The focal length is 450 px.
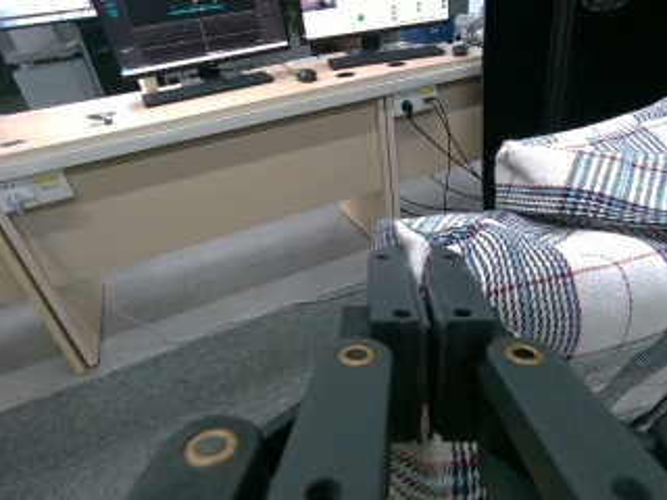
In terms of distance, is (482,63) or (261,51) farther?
(261,51)

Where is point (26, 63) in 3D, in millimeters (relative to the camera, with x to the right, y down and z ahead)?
(-2604, -1591, 4080)

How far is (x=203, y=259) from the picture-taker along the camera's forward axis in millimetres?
2135

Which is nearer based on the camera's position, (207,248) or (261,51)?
(261,51)

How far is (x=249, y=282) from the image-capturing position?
1926 mm

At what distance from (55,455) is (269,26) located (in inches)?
61.20

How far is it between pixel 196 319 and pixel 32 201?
2.228ft

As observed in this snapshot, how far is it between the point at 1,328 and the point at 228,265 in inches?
34.95

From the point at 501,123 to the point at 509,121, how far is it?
2.8 centimetres

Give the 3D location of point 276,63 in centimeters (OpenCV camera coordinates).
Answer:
(-22.8, -75.8, 186.1)

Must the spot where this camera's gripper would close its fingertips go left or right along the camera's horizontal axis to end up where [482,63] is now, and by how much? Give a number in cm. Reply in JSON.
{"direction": "right", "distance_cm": 46.8}

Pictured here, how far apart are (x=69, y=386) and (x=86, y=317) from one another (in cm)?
25.5

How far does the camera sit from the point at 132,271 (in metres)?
2.125

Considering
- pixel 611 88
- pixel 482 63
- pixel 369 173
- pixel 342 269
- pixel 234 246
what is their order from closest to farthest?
pixel 611 88 → pixel 482 63 → pixel 369 173 → pixel 342 269 → pixel 234 246

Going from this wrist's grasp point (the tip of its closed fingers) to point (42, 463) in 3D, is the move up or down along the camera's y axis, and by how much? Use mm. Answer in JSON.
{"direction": "down", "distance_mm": 576}

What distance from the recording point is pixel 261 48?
5.685ft

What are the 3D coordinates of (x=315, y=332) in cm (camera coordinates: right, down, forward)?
(-5.7, 28.7, 158.7)

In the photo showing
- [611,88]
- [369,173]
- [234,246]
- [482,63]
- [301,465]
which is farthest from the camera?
[234,246]

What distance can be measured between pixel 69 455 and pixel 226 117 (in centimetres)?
104.4

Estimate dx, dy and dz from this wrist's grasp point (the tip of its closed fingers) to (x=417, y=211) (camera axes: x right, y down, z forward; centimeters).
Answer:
(38.7, -19.2, 202.7)

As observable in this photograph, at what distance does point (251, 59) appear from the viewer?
72.64 inches

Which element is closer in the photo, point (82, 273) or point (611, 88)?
point (611, 88)

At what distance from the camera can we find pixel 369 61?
5.435 ft

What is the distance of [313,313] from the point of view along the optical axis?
5.507ft

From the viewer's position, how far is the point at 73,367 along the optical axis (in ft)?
5.220

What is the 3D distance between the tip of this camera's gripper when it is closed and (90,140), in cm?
138.3

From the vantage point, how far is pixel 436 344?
0.267 feet
